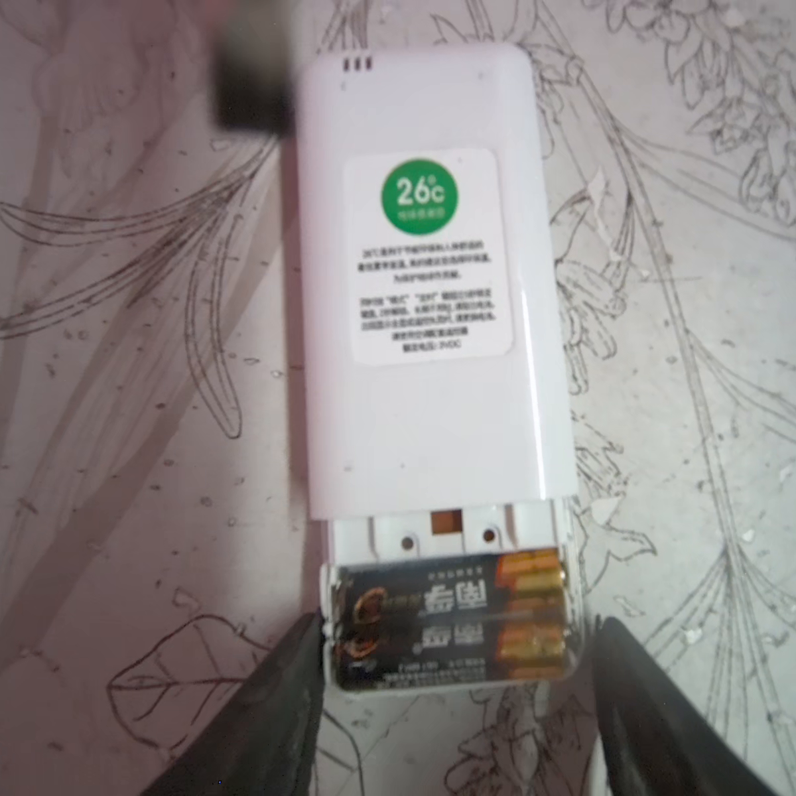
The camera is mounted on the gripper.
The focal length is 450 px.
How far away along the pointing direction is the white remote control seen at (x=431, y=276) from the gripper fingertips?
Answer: About 30 millimeters along the axis.
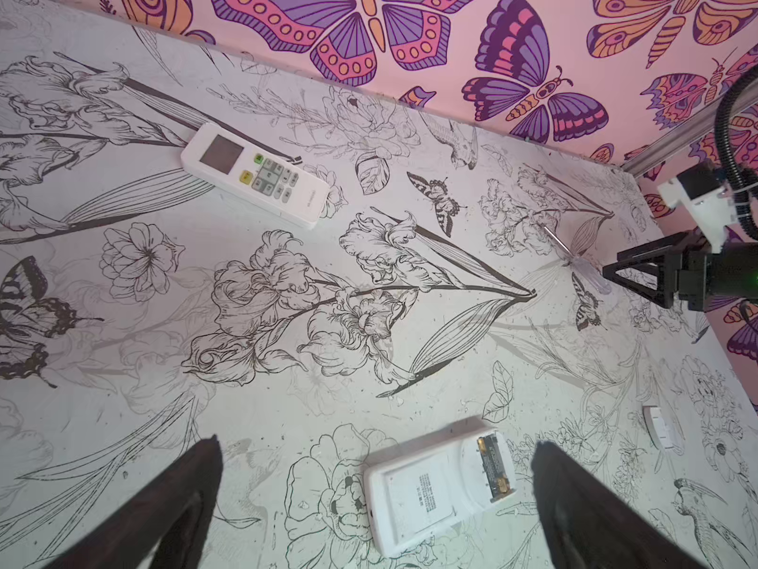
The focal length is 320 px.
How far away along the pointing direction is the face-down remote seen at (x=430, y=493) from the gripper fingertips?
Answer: About 98 millimeters along the axis.
